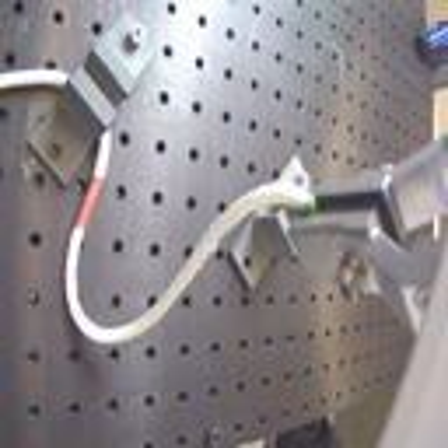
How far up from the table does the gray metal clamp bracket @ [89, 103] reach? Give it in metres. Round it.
0.03
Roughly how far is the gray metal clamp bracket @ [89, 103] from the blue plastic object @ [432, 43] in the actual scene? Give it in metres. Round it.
0.47
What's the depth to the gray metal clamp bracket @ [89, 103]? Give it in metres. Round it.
0.17
